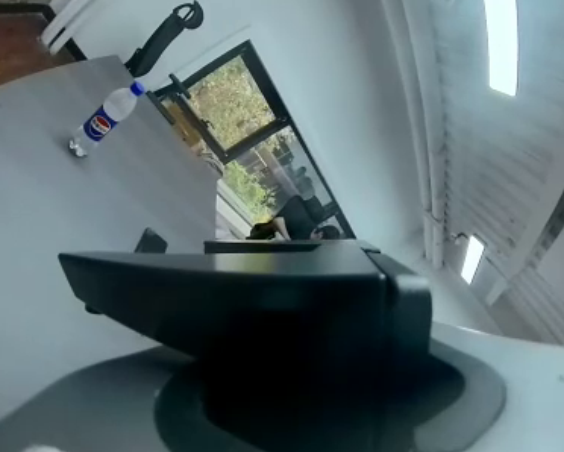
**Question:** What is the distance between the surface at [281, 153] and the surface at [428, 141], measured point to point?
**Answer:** 1.70 m.

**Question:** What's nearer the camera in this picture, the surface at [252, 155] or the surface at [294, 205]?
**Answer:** The surface at [294, 205].

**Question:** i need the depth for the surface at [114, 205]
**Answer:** 0.56 m.

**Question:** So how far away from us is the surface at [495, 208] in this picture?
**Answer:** 1.97 m.

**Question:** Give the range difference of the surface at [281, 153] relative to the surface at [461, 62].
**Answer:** 1.39 m.

